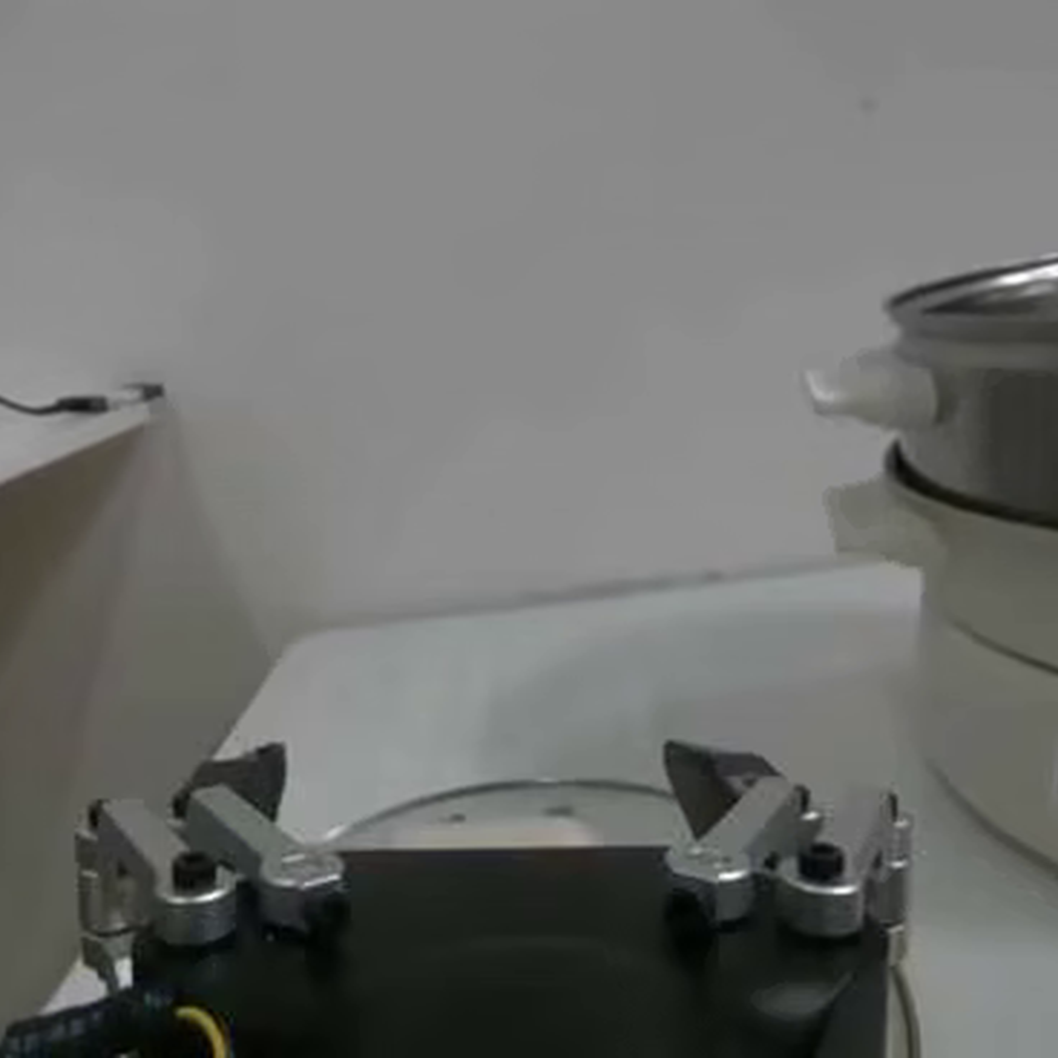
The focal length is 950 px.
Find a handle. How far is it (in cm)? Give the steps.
Pixel: (875, 386)
Endpoints: (806, 389), (935, 389)
Apparent span = 935 - 806 = 129 px
Physical span ~ 4.8 cm
Distance = focal length * physical span / apparent span = 950 * 4.8 / 129 = 35.3 cm
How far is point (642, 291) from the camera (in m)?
0.690
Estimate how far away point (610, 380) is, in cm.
71.1
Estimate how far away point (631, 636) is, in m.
0.667
